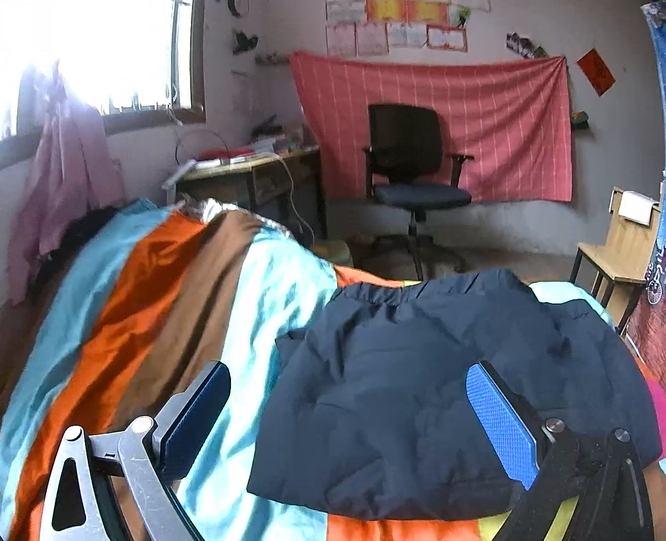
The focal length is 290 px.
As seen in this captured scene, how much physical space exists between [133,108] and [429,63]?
1688 mm

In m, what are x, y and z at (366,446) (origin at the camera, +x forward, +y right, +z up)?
(0.215, 0.028, -0.155)

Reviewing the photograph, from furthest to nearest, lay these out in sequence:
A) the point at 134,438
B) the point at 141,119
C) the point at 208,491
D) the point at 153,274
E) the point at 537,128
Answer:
the point at 537,128, the point at 141,119, the point at 153,274, the point at 208,491, the point at 134,438

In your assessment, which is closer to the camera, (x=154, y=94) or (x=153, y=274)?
(x=153, y=274)

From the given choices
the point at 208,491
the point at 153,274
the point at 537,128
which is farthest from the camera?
the point at 537,128

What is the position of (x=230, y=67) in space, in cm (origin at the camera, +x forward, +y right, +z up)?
(119.7, -57.3, 111.7)

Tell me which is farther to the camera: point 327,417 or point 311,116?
point 311,116

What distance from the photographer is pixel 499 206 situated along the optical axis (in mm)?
1734

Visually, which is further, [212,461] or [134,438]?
[212,461]

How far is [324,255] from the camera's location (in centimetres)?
110.3

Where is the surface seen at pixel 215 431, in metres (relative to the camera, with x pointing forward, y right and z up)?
(0.326, -0.166, -0.220)

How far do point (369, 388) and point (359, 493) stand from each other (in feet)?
0.342

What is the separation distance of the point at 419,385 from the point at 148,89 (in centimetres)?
132.6

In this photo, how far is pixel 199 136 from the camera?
42.77 inches

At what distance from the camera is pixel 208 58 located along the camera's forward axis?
3.303 ft

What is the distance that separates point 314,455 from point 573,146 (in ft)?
7.700

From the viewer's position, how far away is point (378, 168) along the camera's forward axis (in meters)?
1.595

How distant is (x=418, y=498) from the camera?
177 mm

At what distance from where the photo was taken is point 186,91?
38.10 inches

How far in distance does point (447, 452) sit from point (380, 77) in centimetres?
189.5

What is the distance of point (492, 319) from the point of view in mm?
265

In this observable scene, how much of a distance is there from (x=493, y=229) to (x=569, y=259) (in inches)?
29.14

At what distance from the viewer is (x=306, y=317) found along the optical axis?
49.5cm
